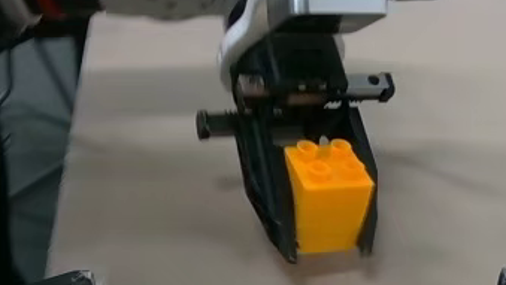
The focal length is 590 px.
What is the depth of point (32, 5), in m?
0.311
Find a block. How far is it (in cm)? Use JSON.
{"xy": [333, 187], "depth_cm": 24.7}
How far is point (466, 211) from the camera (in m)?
0.309
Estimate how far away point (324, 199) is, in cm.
25.0
